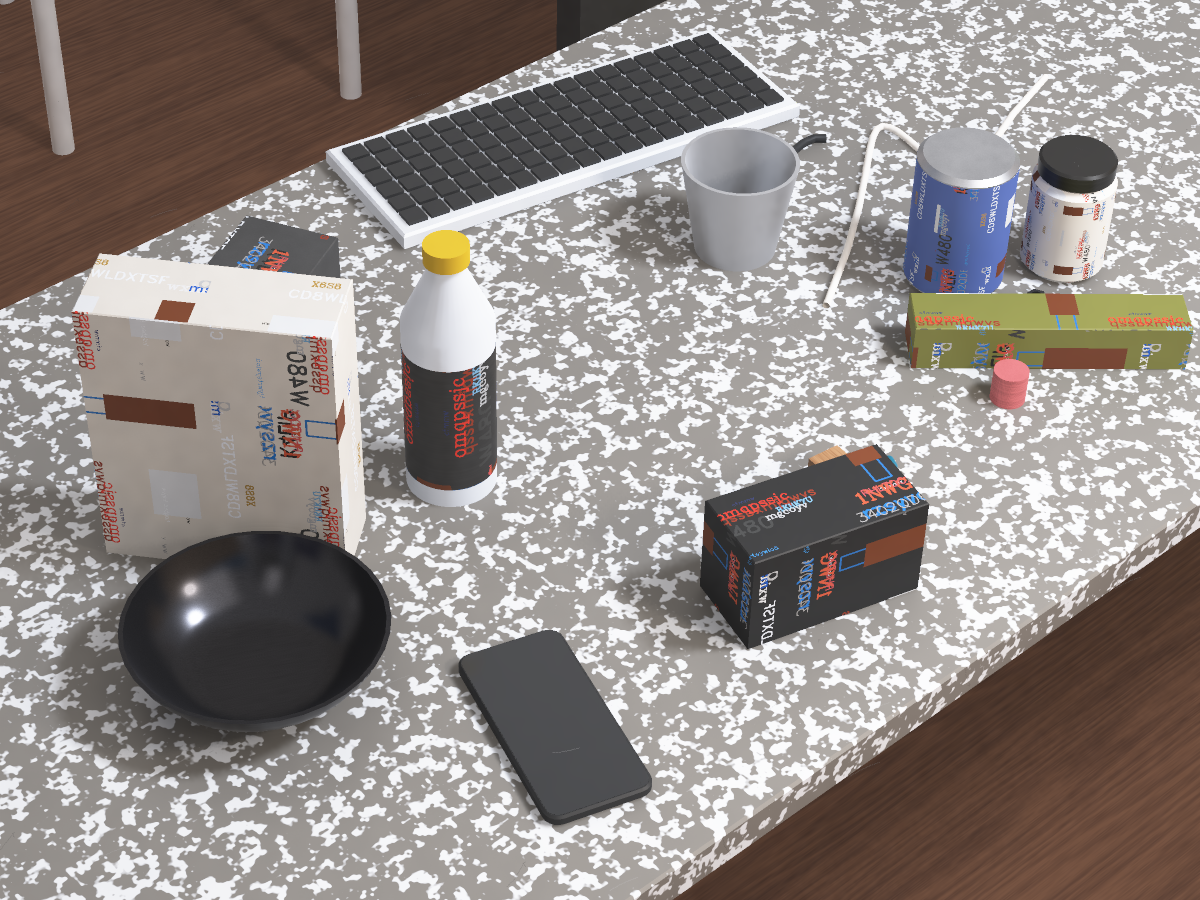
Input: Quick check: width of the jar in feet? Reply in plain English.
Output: 0.2 ft
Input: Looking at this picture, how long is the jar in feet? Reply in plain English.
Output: It's 0.4 ft long.
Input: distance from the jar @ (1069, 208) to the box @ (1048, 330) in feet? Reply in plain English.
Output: It's about 0.3 ft.
